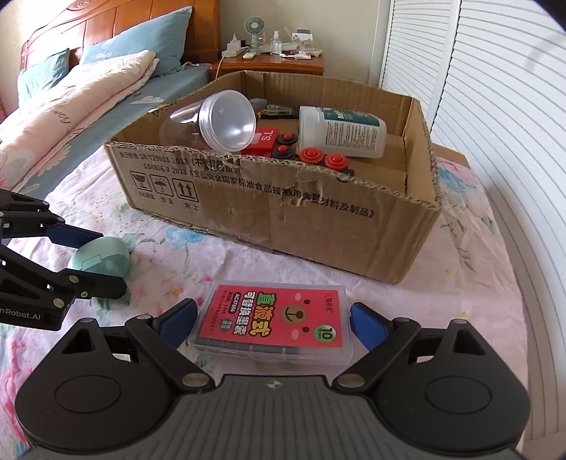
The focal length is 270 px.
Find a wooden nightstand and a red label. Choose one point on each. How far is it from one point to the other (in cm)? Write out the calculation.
Wooden nightstand: pixel (264, 63), depth ~ 89.7 cm
Red label: pixel (283, 317), depth ~ 13.1 cm
Difference across the image ~ 76.9 cm
Depth difference = 89.7 - 13.1 = 76.6 cm
Straight-line distance = sqrt(difference across the image**2 + depth difference**2) = sqrt(76.9**2 + 76.6**2) = 108.5 cm
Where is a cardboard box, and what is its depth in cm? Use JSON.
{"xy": [358, 225], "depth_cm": 14.6}
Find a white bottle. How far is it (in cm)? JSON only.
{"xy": [350, 133], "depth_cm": 22.4}
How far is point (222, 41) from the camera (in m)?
1.066
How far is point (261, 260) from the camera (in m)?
0.194
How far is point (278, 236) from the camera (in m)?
0.180
